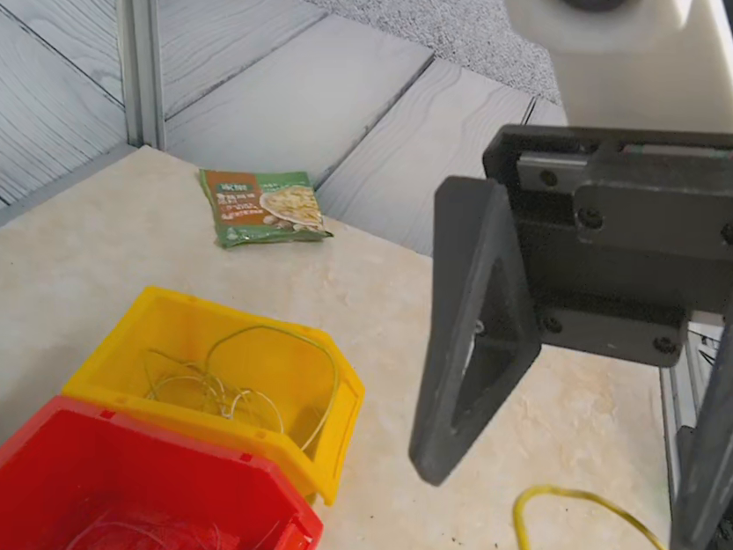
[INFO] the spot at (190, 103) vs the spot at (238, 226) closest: The spot at (238, 226).
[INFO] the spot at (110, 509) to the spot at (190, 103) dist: 0.54 meters.
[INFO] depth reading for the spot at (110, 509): 0.44 meters.
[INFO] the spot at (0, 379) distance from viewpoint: 0.52 meters.
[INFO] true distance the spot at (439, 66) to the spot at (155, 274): 0.39 meters.
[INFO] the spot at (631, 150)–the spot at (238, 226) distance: 0.60 meters.
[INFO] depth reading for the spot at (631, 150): 0.15 meters.
